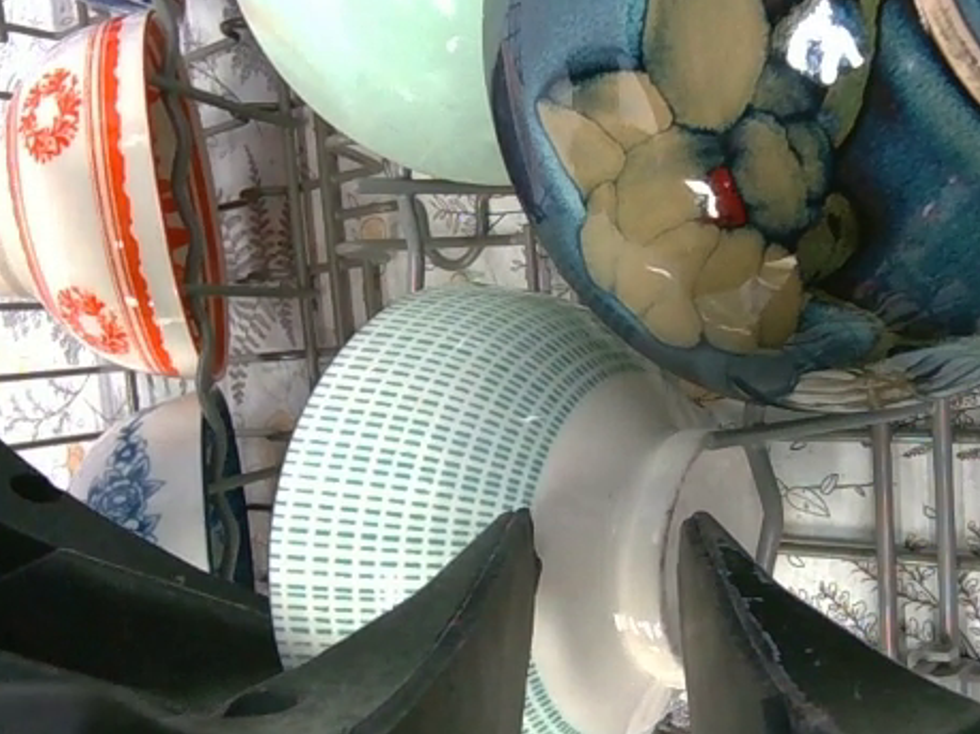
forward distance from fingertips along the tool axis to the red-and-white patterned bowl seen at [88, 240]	0.110 m
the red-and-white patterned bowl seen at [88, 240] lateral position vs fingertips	0.137 m to the left
